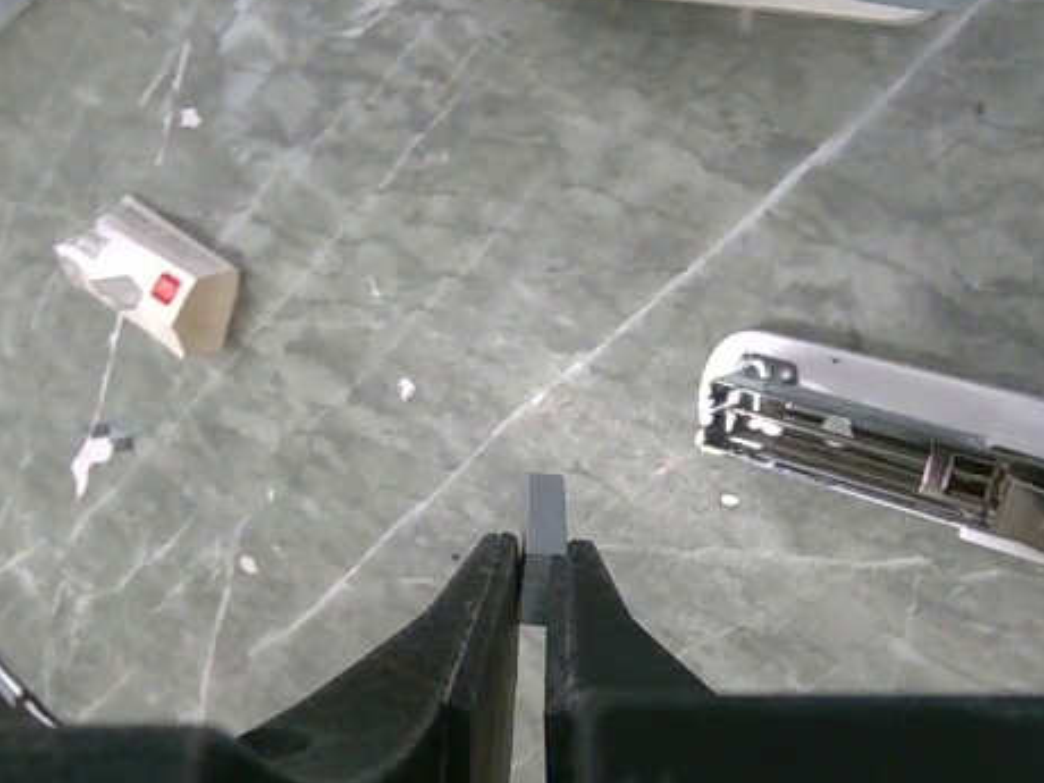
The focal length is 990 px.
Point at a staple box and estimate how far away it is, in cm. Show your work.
Position in the image: (150, 275)
Opposite edges: (90, 230), (228, 326)
Apparent size = √((228 − 90)² + (326 − 230)²) = 168 px
Physical size ≈ 5.2 cm
Depth = focal length × physical size / apparent size = 990 × 5.2 / 168 = 30.6 cm
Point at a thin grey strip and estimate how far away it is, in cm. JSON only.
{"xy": [543, 511], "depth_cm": 15.1}
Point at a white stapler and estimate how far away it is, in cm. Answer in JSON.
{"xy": [936, 450], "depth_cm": 18.4}
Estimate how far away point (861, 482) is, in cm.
19.3
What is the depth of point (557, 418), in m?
0.255
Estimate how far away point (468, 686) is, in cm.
8.7
